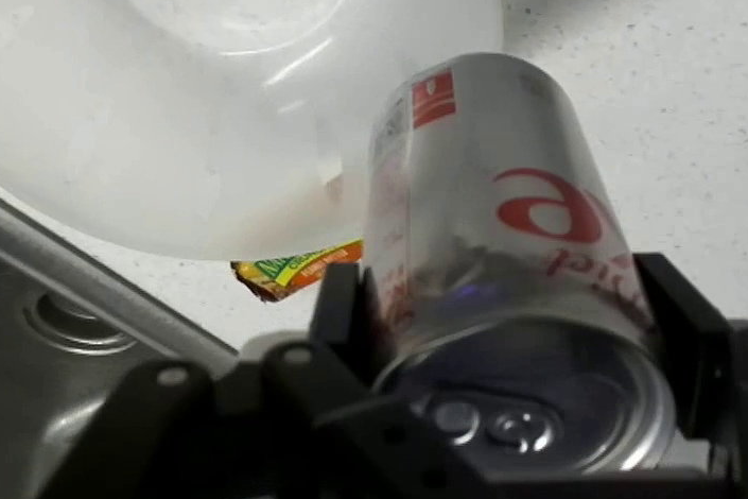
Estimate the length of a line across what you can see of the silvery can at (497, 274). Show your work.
Actual size ≈ 4.9 cm
Endpoints: (375, 306), (625, 242)
Size in pixels = √((625 − 375)² + (306 − 242)²) = 258 px
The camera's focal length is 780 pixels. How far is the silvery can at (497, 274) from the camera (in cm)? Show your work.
Distance from the camera = focal length × actual size ÷ size in pixels = 780 × 4.9 ÷ 258 = 14.8 cm
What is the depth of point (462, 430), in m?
0.134
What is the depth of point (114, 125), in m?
0.342
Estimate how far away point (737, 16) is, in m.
0.355
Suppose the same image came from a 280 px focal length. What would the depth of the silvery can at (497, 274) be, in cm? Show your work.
Distance from the camera = focal length × actual size ÷ size in pixels = 280 × 4.9 ÷ 258 = 5.3 cm
